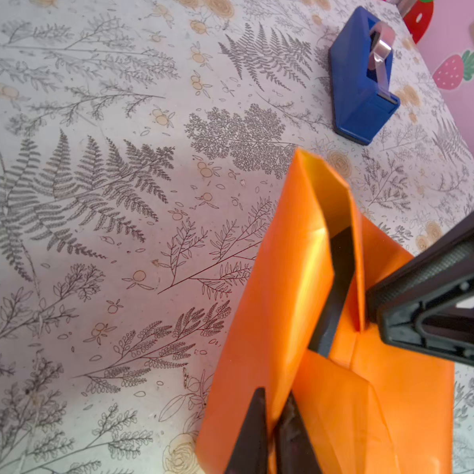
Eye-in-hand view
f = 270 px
Check whether the glossy bright orange wrapping paper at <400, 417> sits less than 2 centimeters away from the jaw tips. True or false? Answer: False
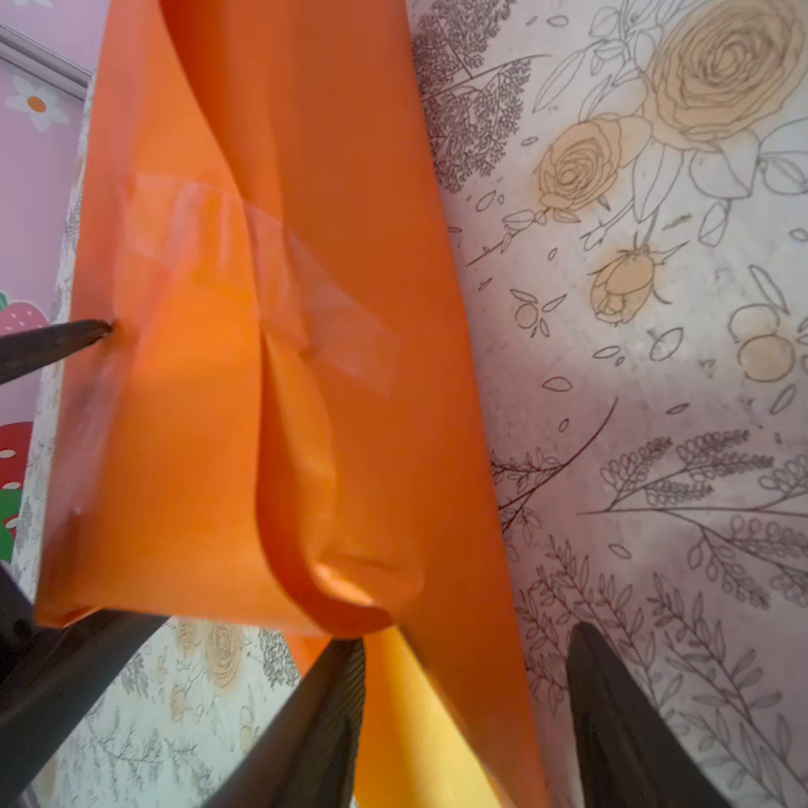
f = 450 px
Check whether the wrapping paper at <781, 209> sits less than 5 centimeters away from the jaw tips. True or false? Answer: False
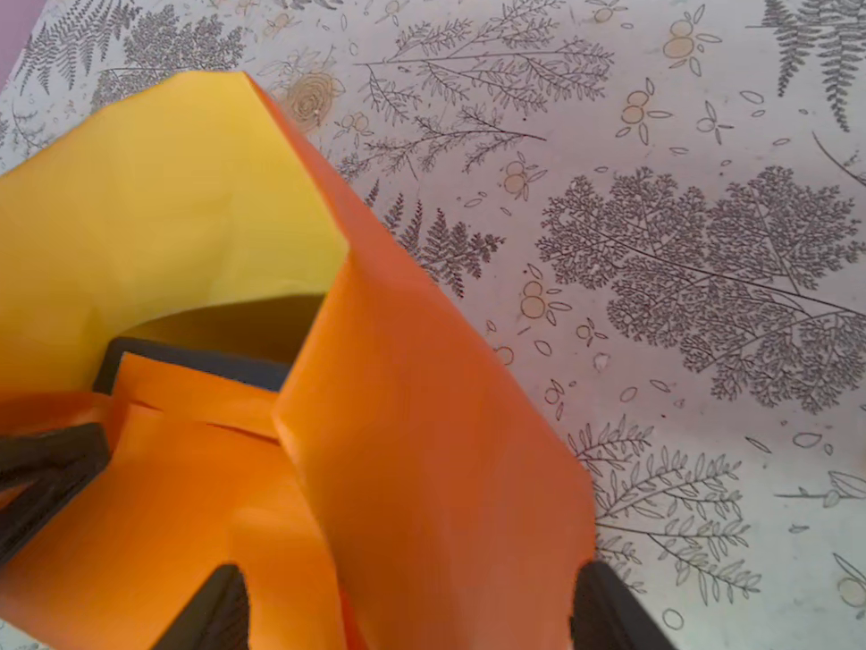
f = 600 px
Check whether the grey floral covering sits less than 50 centimeters away from the jaw tips. True or false? Answer: True
